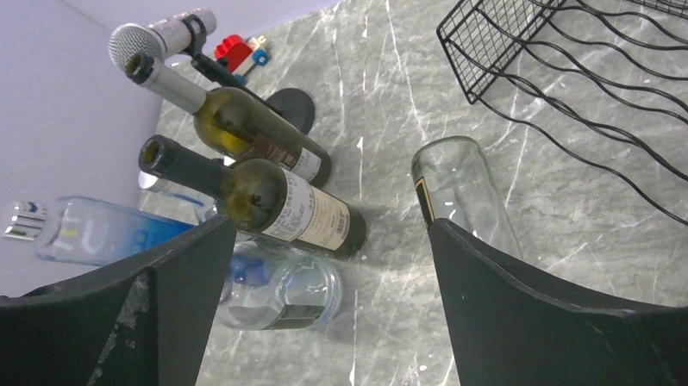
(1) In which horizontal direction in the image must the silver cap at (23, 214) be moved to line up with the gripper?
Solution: Right
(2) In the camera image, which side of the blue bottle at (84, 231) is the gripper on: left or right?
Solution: Right
